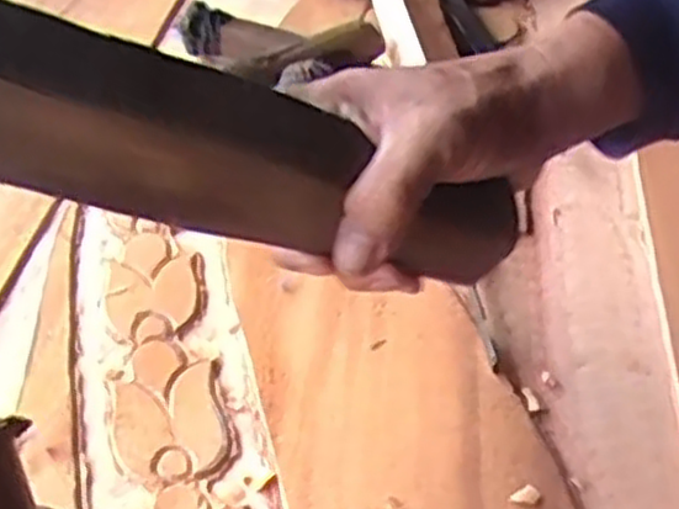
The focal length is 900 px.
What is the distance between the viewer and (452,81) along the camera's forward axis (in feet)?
1.231

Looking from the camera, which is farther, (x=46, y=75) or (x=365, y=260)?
(x=365, y=260)

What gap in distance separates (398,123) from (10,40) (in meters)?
0.151

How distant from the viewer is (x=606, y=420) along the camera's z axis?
1.455 ft

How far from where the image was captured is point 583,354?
0.475 m

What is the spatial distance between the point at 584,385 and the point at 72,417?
0.257m

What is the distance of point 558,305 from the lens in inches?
19.79

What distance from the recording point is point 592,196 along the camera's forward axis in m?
0.576

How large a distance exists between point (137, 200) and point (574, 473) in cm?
23.3

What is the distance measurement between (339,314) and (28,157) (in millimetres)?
214

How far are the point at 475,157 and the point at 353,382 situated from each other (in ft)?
0.480

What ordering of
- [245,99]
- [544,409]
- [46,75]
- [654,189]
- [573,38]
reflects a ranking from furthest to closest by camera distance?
1. [654,189]
2. [544,409]
3. [573,38]
4. [245,99]
5. [46,75]

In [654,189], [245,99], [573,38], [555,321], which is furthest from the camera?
[654,189]

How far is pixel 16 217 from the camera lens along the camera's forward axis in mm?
545

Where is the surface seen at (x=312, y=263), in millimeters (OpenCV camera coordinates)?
(-12, 4, 395)

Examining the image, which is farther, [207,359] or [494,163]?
[207,359]

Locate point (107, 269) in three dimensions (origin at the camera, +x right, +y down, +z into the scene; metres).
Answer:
(-0.136, 0.009, 0.523)

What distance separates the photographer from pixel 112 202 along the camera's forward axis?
35.0 cm

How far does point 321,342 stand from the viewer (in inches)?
18.85

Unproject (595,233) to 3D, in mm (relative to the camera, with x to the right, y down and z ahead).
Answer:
(153, -12, 548)

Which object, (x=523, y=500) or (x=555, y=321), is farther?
(x=555, y=321)

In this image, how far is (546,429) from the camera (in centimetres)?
43.7

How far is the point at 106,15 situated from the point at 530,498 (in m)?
0.548
